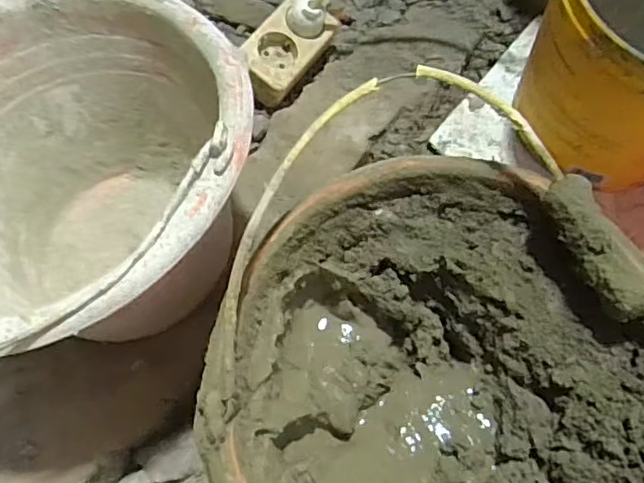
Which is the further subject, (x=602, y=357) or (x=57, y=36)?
(x=57, y=36)

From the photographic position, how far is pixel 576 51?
1.330 feet

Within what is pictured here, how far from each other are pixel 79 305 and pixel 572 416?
270 millimetres

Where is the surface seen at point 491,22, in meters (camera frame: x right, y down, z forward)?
(0.182, -0.233, 0.622)

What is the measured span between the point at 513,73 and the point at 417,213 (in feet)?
0.96

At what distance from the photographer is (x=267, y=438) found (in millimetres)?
343

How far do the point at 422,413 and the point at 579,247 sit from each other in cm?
15.1

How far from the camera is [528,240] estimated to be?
372mm

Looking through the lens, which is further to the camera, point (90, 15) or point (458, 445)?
point (90, 15)

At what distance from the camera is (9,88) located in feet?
1.48

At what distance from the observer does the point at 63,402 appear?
446 mm

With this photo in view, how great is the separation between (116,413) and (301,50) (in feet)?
1.16

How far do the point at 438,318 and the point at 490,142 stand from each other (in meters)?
0.23

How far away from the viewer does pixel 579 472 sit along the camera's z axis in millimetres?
315

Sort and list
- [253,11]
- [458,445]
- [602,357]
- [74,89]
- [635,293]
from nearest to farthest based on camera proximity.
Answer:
[635,293]
[602,357]
[458,445]
[74,89]
[253,11]

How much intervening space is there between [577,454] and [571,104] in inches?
10.56

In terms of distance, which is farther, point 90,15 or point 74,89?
point 74,89

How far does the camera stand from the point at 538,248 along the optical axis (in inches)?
14.38

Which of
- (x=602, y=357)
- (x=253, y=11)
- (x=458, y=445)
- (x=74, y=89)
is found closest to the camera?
(x=602, y=357)

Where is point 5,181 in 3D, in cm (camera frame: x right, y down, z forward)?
(-24.2, -4.7, 47.4)

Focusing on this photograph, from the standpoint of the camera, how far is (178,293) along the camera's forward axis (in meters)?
0.48

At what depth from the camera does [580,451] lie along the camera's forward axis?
0.32 meters

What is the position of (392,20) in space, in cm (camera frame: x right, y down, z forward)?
(7.6, -23.3, 62.3)
